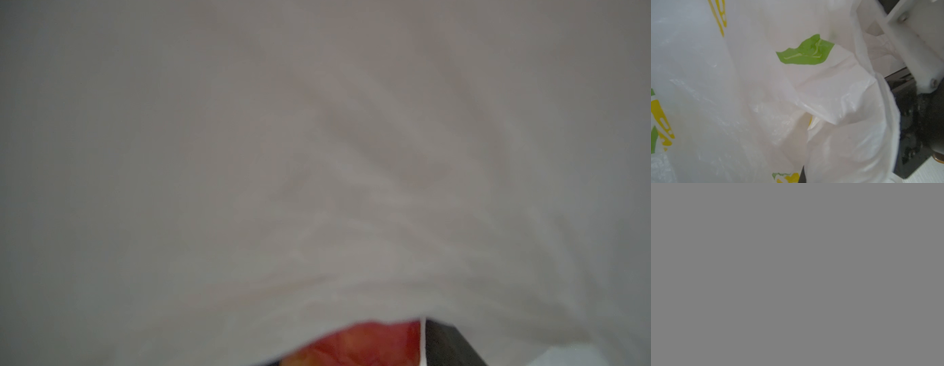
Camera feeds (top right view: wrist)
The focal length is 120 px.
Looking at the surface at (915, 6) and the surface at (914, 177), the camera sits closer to the surface at (915, 6).
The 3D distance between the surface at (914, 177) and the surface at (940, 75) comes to 19.0 cm.
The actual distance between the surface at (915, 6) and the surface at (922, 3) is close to 0.3 cm.
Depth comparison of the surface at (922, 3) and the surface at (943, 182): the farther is the surface at (943, 182).
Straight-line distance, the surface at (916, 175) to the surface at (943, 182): 4.0 cm.
